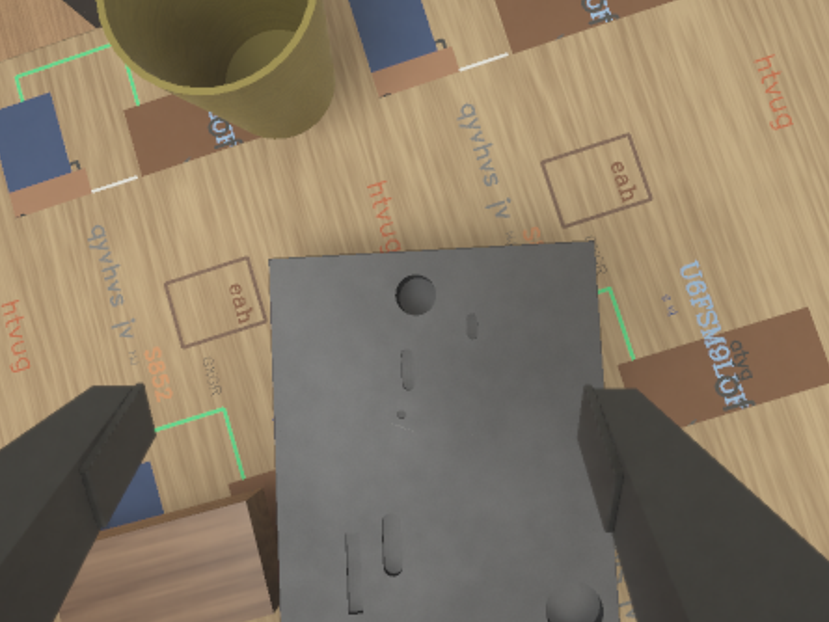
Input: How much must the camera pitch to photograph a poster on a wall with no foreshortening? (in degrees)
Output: Around 86 degrees
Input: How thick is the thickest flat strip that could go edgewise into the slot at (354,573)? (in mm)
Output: Around 7 mm
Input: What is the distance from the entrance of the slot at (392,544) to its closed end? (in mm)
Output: Around 4 mm
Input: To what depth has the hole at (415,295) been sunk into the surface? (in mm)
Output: Around 21 mm
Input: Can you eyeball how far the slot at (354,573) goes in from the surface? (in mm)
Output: Around 3 mm
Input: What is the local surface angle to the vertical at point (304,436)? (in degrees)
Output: Around 90 degrees
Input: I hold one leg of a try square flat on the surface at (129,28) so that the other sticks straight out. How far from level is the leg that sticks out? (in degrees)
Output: Around 7 degrees
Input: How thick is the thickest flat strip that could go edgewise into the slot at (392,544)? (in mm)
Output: Around 9 mm
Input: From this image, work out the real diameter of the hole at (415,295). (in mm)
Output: Around 19 mm
